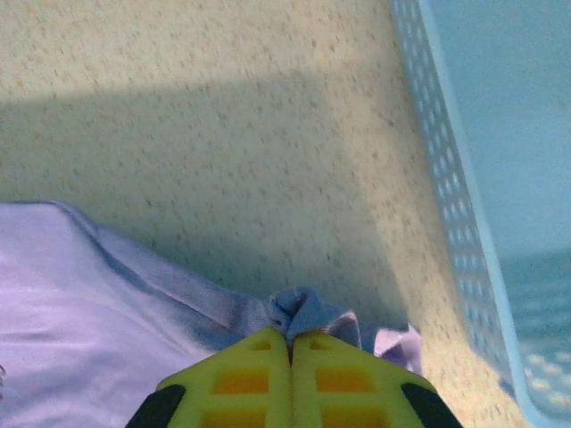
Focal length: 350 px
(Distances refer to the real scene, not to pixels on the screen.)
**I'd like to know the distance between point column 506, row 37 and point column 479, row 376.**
23.2 centimeters.

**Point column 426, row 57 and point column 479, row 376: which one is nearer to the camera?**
Point column 426, row 57.

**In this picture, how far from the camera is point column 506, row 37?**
24.3 centimeters.

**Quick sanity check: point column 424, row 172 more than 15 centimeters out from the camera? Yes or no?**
Yes.

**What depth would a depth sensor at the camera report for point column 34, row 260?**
21.8 centimeters.

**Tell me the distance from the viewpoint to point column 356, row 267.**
24.0 centimeters.

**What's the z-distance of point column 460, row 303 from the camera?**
22.2 centimeters.

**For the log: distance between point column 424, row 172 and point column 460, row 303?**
9.0 centimeters.

